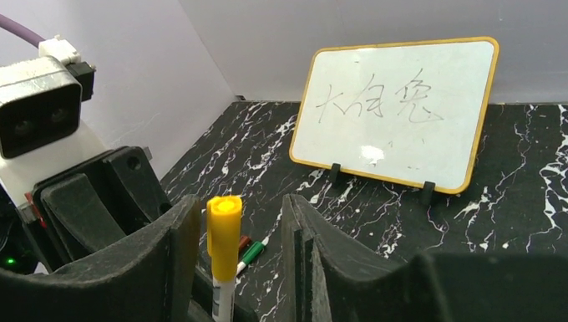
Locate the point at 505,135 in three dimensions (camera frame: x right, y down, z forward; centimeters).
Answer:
(31.8, -3.7, 53.9)

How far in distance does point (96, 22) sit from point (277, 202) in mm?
532

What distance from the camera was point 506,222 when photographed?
1.451 ft

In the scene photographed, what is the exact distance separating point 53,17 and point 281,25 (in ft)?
1.468

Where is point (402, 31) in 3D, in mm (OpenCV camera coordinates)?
(199, -219, 622)

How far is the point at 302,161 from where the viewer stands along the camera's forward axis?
63.1 centimetres

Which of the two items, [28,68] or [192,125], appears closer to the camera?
[28,68]

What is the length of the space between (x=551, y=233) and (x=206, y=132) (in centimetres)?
72.3

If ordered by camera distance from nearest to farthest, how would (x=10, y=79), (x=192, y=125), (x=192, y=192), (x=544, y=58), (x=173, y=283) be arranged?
(x=173, y=283), (x=10, y=79), (x=544, y=58), (x=192, y=192), (x=192, y=125)

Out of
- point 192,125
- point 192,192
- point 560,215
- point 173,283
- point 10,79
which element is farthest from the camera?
point 192,125

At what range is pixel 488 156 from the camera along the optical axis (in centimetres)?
52.2

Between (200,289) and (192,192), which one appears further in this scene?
(192,192)

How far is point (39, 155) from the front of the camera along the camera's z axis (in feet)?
0.603

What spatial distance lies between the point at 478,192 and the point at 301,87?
0.472m

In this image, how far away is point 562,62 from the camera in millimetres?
528

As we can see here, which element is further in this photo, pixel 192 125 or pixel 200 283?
pixel 192 125

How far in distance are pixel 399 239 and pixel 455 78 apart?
8.99 inches

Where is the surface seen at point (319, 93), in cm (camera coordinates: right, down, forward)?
(6.1, -11.9, 64.1)

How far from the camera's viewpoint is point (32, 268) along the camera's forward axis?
263 mm

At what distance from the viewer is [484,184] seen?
0.493 meters

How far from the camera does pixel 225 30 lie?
85.5cm

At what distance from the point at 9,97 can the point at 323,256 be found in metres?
0.154

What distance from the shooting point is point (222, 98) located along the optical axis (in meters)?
0.999
